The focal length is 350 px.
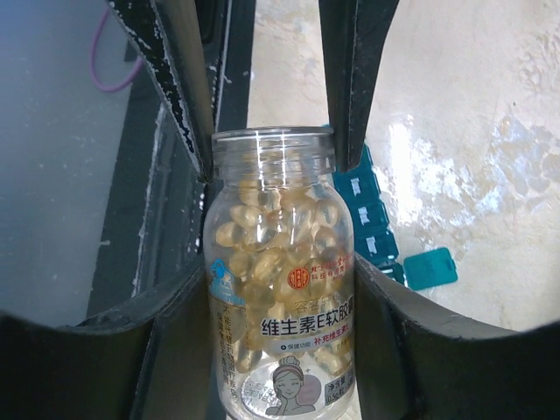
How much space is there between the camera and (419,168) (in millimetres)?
334

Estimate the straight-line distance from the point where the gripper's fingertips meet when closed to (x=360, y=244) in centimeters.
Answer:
16.3

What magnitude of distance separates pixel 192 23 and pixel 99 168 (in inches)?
13.69

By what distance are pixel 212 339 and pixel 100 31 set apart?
497 millimetres

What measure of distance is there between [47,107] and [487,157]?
515 millimetres

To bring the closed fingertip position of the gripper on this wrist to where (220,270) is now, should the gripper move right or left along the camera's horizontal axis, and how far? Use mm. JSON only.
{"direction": "left", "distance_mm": 19}

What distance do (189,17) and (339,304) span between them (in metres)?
0.095

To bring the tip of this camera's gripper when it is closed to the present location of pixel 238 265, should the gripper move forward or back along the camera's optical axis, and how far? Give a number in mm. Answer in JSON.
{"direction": "back", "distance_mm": 48}

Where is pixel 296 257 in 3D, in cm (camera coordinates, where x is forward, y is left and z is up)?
(9.9, -0.3, -1.2)

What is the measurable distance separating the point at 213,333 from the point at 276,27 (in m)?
0.401

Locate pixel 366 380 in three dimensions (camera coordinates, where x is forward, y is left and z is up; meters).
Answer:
(0.108, -0.025, -0.052)

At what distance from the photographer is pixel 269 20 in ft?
1.383

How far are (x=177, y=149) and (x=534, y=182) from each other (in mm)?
359

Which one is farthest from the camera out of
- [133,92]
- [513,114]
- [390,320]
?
[133,92]

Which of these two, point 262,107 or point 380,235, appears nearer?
point 380,235

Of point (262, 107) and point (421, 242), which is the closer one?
point (421, 242)

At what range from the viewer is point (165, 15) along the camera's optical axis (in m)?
0.076

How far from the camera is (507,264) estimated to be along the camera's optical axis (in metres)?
0.295

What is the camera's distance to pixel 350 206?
12.23 inches

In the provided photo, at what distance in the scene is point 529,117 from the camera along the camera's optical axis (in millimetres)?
329

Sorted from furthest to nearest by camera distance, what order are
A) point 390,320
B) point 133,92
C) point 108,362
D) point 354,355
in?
1. point 133,92
2. point 354,355
3. point 390,320
4. point 108,362

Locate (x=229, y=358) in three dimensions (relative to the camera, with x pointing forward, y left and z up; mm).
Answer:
(106, 18, -44)

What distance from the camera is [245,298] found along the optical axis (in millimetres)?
100

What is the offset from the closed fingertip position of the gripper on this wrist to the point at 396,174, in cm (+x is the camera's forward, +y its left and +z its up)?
(18.7, -10.9, 5.8)

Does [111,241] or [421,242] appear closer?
[421,242]

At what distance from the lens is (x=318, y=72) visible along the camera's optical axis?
387 millimetres

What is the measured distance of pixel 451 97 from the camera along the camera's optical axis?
0.349m
